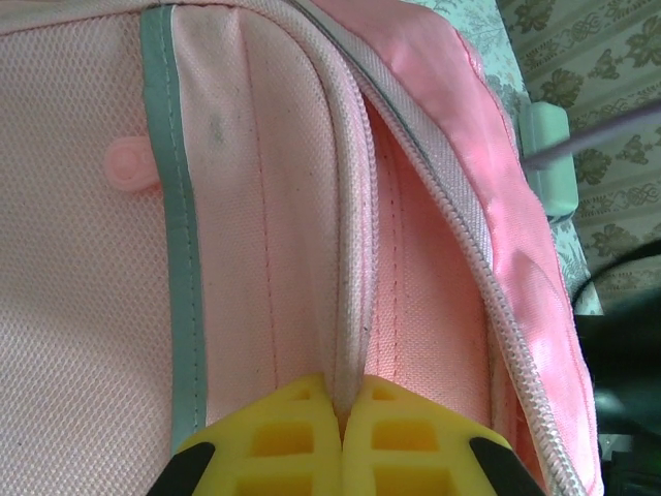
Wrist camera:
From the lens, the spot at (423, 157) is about 3.5 in away.
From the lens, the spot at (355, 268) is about 3.3 in away.
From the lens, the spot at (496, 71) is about 24.8 in away.
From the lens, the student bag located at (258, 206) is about 4.2 in away.
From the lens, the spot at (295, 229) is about 4.0 in away.
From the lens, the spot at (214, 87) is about 4.2 in away.
